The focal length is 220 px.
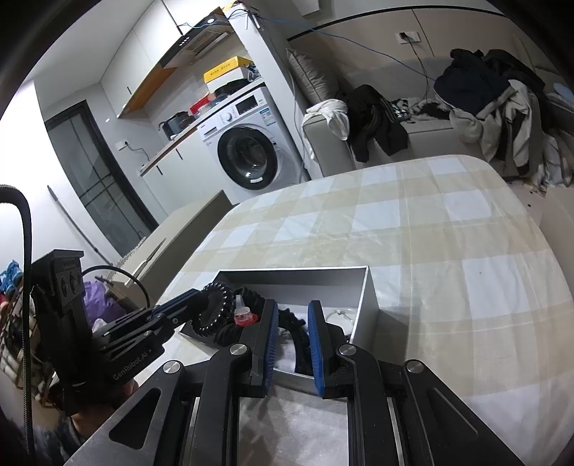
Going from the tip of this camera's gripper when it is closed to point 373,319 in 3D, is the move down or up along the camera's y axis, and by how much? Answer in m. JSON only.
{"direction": "down", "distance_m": 0.025}

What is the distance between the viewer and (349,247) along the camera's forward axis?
11.48 inches

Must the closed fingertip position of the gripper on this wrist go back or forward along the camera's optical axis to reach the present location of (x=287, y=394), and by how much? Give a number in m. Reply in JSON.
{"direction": "forward", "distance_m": 0.042}

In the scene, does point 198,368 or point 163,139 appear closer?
point 198,368

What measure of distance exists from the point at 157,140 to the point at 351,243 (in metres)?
2.691

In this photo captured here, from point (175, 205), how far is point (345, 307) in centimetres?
230.3

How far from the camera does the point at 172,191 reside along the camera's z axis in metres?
1.915

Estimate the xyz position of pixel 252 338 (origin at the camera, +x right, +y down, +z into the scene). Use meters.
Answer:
(-0.017, 0.038, 0.087)

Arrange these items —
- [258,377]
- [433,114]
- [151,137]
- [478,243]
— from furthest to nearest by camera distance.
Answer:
[151,137] > [433,114] > [478,243] > [258,377]

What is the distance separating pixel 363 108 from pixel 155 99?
224.5 cm

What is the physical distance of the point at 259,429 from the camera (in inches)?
5.90

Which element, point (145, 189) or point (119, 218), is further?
point (145, 189)

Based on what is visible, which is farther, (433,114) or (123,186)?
(123,186)

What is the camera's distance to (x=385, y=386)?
2.42 inches

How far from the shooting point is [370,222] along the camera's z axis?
0.313 meters

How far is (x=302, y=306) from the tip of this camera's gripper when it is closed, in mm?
117

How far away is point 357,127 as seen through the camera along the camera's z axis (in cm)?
93.7

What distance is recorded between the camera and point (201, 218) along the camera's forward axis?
615 mm

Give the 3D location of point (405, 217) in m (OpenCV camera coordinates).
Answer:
(0.160, -0.046, 0.287)

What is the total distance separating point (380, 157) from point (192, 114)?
1.749 metres

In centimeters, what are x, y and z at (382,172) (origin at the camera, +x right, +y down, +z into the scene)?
(18.5, -16.1, 41.8)

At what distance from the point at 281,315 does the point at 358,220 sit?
7.69 inches

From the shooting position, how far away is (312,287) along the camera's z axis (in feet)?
0.698

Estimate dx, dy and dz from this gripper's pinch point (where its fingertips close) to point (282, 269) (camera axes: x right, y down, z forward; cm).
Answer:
(-1.2, -1.6, 8.3)

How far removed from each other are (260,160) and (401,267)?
4.462 feet

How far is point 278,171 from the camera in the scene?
132.6cm

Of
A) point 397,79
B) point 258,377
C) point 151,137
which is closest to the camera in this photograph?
point 258,377
